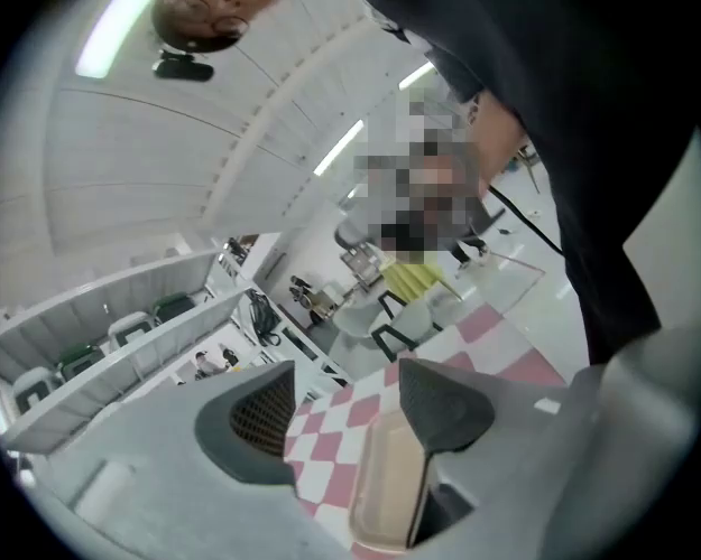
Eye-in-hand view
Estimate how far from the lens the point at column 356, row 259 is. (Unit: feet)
Around 16.3 ft.
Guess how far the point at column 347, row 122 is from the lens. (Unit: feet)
Around 8.7 ft.
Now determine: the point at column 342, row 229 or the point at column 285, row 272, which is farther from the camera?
The point at column 285, row 272.
